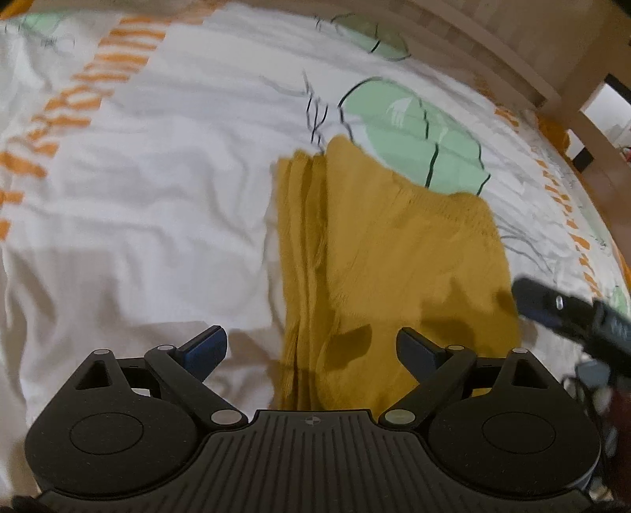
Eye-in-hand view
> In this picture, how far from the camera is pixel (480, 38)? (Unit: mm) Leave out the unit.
680
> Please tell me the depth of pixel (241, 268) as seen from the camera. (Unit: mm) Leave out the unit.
174
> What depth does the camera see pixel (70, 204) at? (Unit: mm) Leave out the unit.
146
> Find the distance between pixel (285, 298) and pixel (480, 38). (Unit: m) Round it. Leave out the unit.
1.14
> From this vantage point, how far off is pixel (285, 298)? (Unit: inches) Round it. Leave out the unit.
7
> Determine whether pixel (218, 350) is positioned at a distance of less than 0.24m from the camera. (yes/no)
yes
